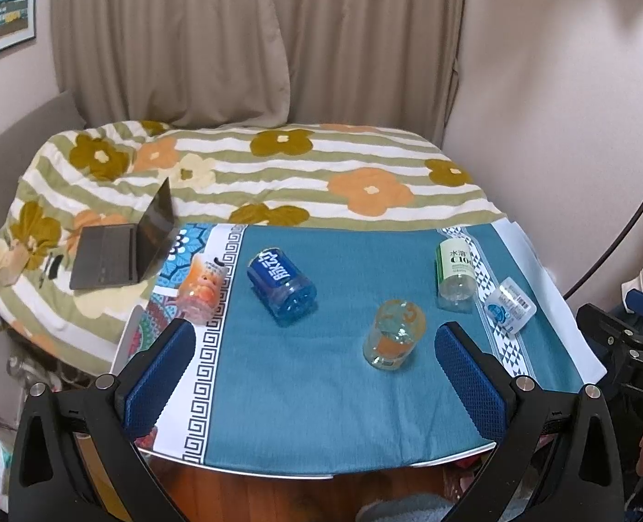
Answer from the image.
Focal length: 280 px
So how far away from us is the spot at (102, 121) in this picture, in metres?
1.069m
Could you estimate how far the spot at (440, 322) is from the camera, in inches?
15.5in
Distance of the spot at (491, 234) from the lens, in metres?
0.537m
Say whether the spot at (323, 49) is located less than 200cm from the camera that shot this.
yep
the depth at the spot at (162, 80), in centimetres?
106.0cm
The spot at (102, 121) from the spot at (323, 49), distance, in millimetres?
1265mm
